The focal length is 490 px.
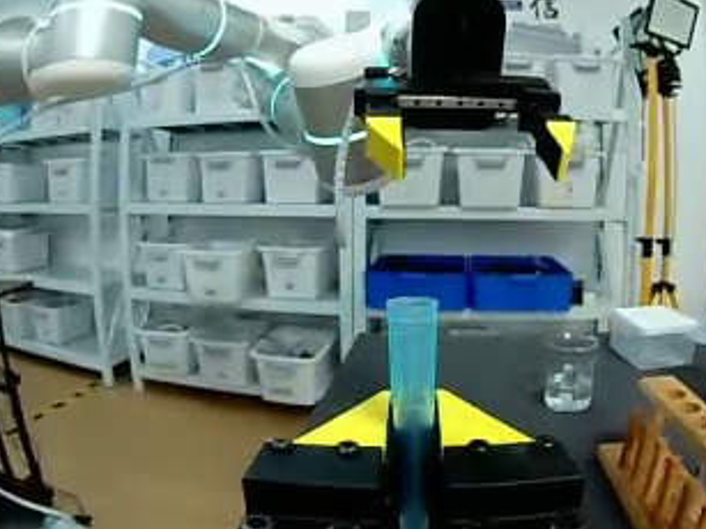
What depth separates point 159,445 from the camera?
1.80 m

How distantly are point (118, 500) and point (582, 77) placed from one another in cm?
241.8

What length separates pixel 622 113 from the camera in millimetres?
1714

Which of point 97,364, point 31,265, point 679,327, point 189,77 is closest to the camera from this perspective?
point 679,327

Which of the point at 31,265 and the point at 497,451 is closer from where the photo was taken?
the point at 497,451

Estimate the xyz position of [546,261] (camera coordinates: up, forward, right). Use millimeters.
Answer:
(7, 2226, 933)

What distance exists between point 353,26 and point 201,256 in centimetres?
118.3

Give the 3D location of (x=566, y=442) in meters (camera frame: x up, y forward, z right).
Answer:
(-0.191, 0.446, 0.215)

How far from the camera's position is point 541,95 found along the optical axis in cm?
30.0

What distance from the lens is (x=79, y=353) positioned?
2448mm

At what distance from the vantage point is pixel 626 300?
182.7cm

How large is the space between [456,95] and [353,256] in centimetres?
173.0

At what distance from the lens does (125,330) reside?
2542 millimetres

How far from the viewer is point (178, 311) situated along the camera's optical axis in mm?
2595

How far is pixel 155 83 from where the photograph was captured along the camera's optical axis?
7.076ft

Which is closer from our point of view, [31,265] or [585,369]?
[585,369]

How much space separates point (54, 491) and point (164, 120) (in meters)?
1.70

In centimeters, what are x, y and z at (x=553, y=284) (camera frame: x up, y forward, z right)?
(-8.6, 180.1, 78.4)

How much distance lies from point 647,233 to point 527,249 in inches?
30.17

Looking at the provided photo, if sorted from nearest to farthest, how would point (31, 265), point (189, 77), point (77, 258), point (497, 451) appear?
point (497, 451)
point (189, 77)
point (31, 265)
point (77, 258)

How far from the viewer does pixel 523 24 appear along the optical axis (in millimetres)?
2230

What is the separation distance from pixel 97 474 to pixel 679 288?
2910mm
